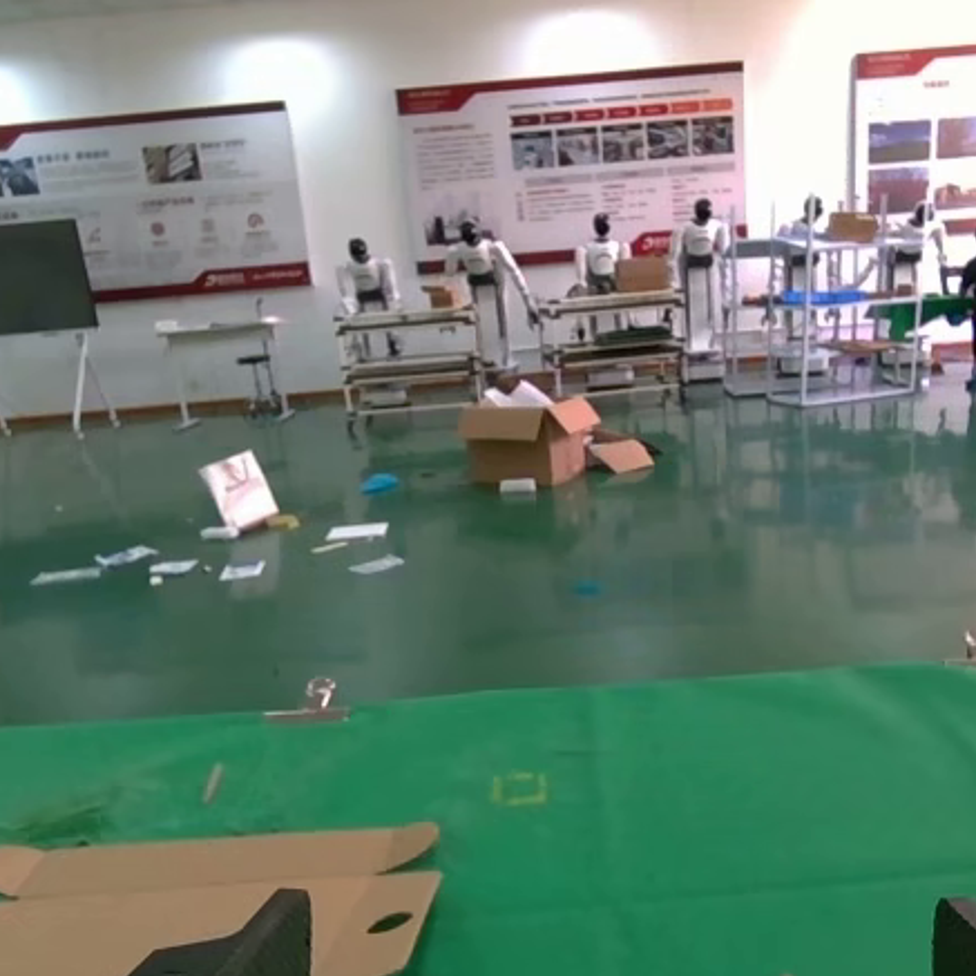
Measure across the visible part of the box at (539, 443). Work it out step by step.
Actual span ≈ 61.4 cm
Edges: (467, 449), (585, 440)
Apparent span = sqrt((585 - 467)^2 + (449 - 440)^2) = 118 px
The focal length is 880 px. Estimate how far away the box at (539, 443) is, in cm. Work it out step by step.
Distance = focal length * actual span / apparent span = 880 * 61.4 / 118 = 457.9 cm
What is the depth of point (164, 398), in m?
6.888
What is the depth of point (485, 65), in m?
6.234
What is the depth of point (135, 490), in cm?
519.5
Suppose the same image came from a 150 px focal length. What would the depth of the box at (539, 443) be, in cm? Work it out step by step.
Distance = focal length * actual span / apparent span = 150 * 61.4 / 118 = 78.1 cm
